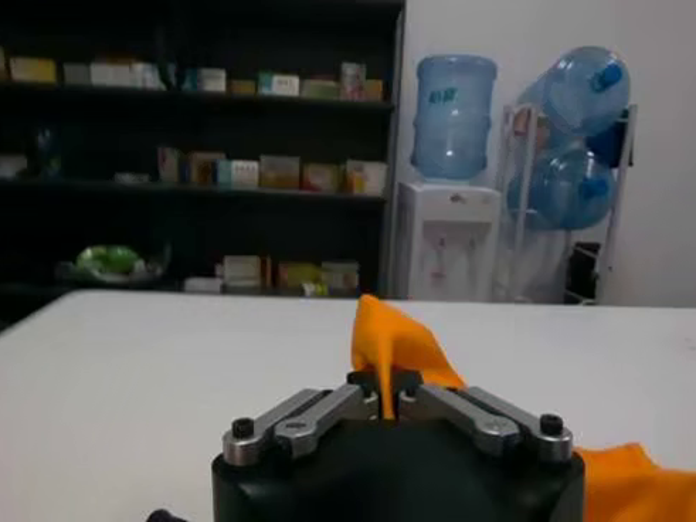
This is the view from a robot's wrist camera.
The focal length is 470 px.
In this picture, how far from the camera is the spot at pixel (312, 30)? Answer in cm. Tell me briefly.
The range from the camera to the spot at pixel (312, 30) is 171.8cm.
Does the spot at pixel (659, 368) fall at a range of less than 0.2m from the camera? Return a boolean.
False
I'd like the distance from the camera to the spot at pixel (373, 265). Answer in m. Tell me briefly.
The distance between the lens and the spot at pixel (373, 265) is 1.910m.
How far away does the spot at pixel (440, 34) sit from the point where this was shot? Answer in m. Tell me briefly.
The distance from the camera to the spot at pixel (440, 34) is 1.752m.
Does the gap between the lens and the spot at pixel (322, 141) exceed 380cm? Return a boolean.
False
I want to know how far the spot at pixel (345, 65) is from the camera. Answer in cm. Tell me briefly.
From the viewpoint of this photo, the spot at pixel (345, 65) is 163.9cm away.
